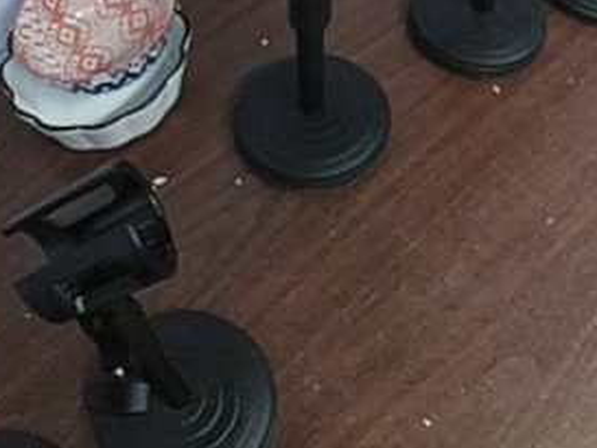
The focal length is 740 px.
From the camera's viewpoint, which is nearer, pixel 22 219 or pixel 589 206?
pixel 22 219

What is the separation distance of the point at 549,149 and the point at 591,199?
0.048m

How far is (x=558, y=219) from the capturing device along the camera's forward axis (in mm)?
472

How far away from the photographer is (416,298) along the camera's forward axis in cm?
45.3

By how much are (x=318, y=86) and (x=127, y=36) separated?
0.537ft

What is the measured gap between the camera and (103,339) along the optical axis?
0.930ft

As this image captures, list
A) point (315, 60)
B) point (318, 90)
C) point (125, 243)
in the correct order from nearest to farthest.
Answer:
1. point (125, 243)
2. point (315, 60)
3. point (318, 90)

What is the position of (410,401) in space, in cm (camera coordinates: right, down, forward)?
(6.4, 10.5, 42.4)

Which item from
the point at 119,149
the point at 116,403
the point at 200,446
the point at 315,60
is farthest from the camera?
the point at 119,149

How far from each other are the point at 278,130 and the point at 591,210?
0.221 meters

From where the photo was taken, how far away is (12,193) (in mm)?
504

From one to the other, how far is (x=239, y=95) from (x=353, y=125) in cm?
9.2

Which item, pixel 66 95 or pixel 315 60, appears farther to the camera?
pixel 66 95

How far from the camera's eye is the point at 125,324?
0.283 m

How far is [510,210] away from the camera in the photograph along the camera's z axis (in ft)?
1.566

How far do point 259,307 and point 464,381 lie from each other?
133 millimetres

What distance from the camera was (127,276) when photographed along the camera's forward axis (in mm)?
234

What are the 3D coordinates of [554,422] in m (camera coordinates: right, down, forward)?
(0.149, 0.121, 0.410)

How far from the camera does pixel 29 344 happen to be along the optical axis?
0.452 metres

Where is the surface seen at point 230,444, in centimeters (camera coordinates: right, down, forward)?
(-4.1, 12.3, 40.3)

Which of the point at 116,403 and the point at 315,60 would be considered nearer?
the point at 116,403

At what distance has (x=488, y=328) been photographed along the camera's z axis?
0.441 meters

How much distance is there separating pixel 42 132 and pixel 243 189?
6.41 inches
